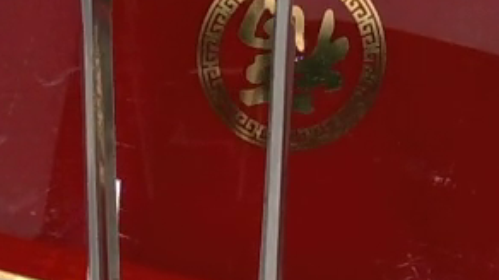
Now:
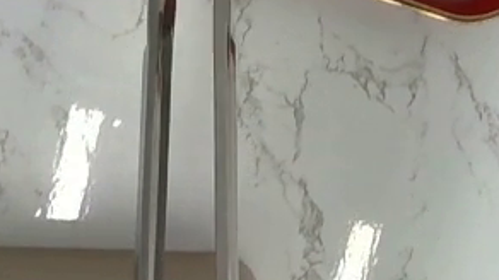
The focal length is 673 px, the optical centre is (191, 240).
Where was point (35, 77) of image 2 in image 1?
out of view
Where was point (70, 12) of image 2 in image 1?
out of view
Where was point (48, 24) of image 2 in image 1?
out of view
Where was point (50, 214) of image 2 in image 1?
out of view
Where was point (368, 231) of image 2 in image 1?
out of view
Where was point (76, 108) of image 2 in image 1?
out of view
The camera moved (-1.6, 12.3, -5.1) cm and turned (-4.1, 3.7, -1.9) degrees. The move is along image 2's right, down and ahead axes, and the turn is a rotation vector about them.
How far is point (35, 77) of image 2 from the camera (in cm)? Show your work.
Match in image 1: out of view, so can't triangulate
Depth ≈ 27.7 cm
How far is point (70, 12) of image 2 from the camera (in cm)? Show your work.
Match in image 1: out of view, so can't triangulate
Depth ≈ 27.1 cm
